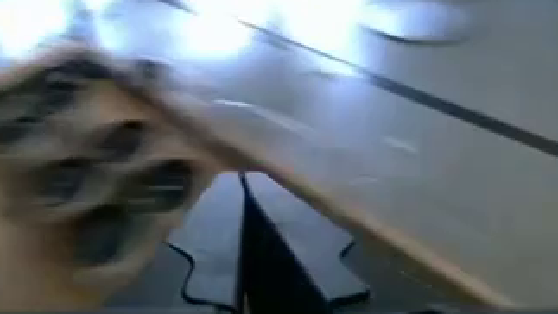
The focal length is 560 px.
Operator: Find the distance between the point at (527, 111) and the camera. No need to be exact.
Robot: 204 cm.
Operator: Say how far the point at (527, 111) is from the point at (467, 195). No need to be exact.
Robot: 49 cm.
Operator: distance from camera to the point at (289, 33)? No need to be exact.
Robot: 259 cm.
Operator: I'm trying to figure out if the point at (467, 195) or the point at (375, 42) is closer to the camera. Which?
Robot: The point at (467, 195).
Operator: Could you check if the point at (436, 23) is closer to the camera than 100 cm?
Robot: No.
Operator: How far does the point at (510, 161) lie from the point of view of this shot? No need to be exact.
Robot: 187 cm.
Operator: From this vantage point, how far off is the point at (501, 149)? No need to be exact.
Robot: 191 cm.
